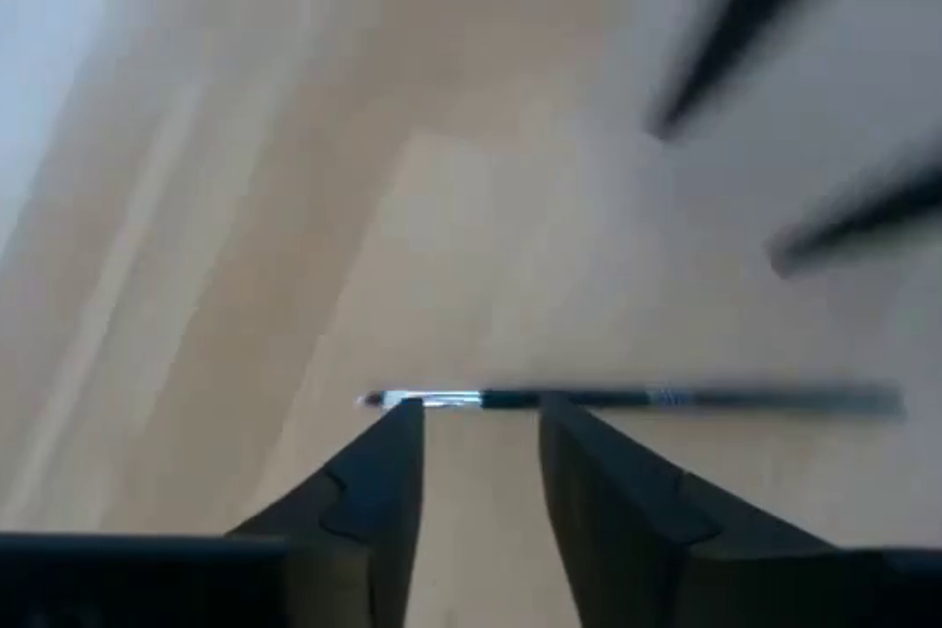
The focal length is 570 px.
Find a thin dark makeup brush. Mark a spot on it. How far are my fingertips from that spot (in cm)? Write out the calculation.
Where the fingertips would meet: at (465, 418), depth ≈ 11.0 cm
Thin dark makeup brush: at (688, 402), depth ≈ 15.6 cm
Ahead = object depth - fingertip depth = 15.6 - 11.0 = 4.6 cm
Right of the fingertips ≈ 6.6 cm
Down from the fingertips ≈ 0.4 cm
Distance = √(ahead² + right² + down²) = √(4.6² + 6.6² + 0.4²) = 8.1 cm
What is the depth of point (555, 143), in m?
0.170
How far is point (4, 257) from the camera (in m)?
0.222
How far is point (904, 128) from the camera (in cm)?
14.7
